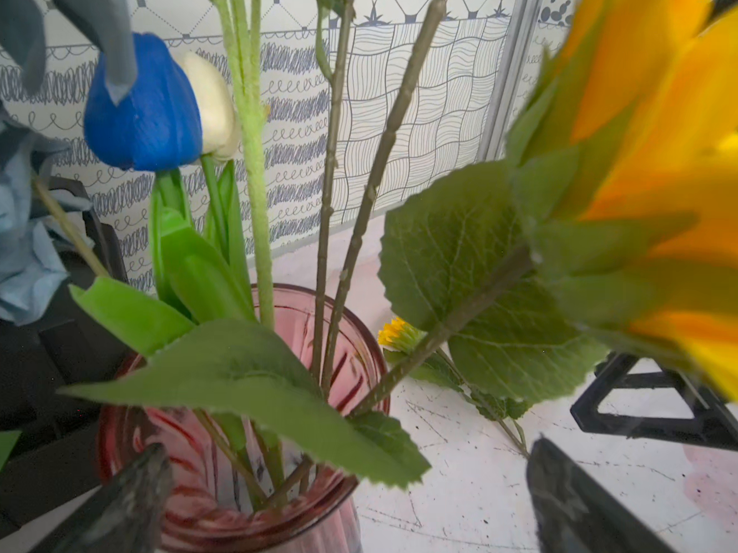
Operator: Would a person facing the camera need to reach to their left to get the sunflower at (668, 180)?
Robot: yes
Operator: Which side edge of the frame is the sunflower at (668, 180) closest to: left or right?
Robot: right
